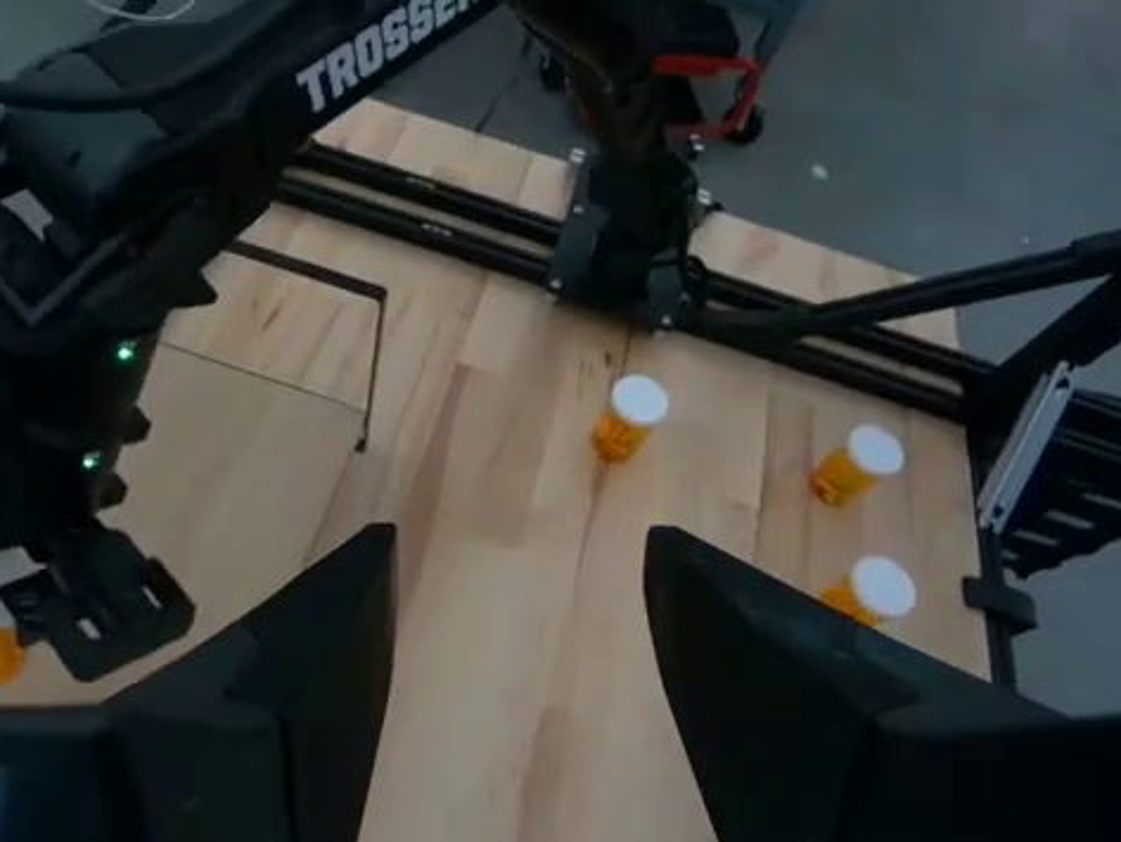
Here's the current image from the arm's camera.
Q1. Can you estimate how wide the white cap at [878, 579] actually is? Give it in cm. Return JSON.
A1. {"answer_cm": 4.3}

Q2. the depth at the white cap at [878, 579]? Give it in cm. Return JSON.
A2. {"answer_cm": 54.2}

